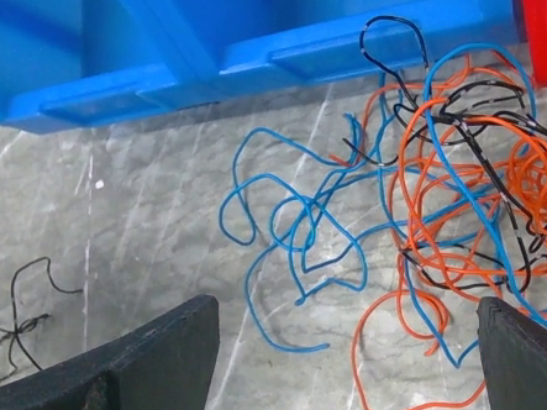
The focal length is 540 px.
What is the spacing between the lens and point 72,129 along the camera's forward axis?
367 mm

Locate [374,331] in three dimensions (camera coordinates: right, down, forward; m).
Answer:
(0.053, 0.067, 0.275)

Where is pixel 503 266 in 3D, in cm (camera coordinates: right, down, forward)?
(11.1, 2.9, 24.5)

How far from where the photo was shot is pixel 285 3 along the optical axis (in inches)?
12.76

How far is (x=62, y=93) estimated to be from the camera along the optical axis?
32.8cm

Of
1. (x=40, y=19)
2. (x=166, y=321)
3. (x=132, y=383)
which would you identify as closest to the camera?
(x=132, y=383)

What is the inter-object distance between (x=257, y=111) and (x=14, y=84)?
0.148 m

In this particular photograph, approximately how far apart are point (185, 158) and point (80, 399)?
0.276 metres

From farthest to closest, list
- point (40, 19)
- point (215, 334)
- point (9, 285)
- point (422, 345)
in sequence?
point (9, 285) > point (40, 19) > point (422, 345) > point (215, 334)

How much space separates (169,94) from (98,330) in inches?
6.66

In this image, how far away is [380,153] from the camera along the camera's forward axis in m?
0.284

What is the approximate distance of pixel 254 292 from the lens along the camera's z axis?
0.315 meters

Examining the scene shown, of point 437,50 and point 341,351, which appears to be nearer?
point 437,50

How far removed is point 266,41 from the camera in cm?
26.2

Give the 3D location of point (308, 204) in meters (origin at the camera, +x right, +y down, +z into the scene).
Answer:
(0.020, 0.000, 0.303)

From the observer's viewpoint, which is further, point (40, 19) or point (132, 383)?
point (40, 19)

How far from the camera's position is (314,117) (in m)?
0.308

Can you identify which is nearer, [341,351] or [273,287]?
[341,351]

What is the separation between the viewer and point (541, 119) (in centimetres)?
24.5

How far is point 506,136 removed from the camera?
25.2cm

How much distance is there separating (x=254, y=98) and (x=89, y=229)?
5.85 inches

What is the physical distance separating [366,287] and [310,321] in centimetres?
3.8

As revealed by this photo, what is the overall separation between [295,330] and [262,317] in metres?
0.022
